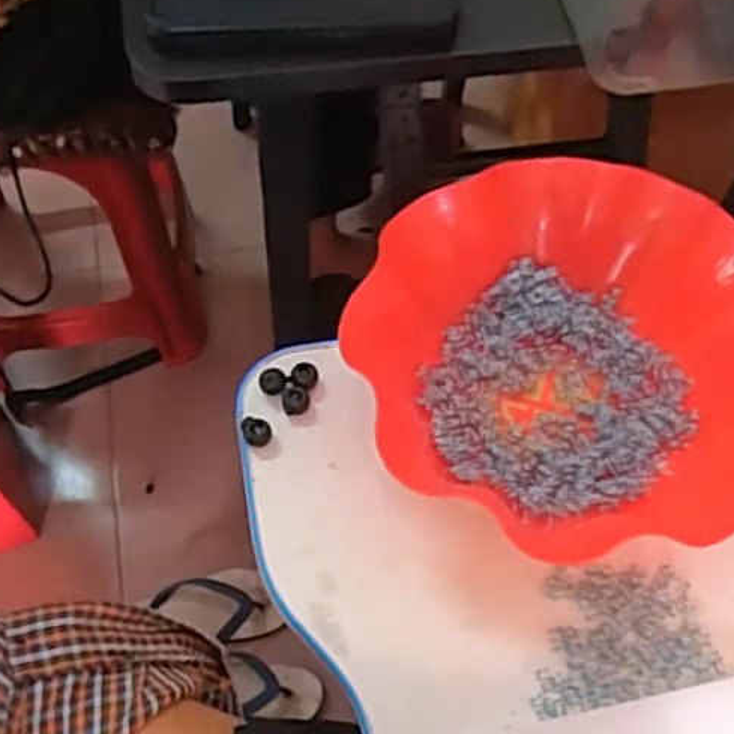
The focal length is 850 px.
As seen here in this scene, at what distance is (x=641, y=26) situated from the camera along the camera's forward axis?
0.50 metres

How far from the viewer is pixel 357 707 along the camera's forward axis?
39.7 cm

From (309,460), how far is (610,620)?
7.14 inches

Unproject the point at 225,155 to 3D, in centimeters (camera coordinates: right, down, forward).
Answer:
(-23.2, -32.3, 144.9)

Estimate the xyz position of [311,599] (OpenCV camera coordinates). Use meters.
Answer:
(-0.029, 0.122, 0.426)

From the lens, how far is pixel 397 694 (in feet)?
1.31

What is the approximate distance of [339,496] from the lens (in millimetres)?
461

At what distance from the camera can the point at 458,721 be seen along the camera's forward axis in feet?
1.28

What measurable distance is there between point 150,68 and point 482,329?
0.748ft

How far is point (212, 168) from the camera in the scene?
1434 millimetres

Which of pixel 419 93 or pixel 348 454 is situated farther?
pixel 419 93

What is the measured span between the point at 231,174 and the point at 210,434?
0.48 m

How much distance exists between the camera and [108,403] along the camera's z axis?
4.057ft

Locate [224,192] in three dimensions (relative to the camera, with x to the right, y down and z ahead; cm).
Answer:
(-23.4, -26.4, 143.5)

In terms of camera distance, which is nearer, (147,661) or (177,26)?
(147,661)

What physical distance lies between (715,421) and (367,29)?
277mm

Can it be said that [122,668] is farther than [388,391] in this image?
No

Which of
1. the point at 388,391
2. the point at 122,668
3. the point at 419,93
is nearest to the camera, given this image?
the point at 122,668

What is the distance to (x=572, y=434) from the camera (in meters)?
0.48

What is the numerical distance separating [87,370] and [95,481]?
168mm

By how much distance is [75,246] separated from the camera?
4.518 ft

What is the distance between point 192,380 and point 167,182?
373mm

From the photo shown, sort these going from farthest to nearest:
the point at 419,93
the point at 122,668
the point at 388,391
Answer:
the point at 419,93
the point at 388,391
the point at 122,668
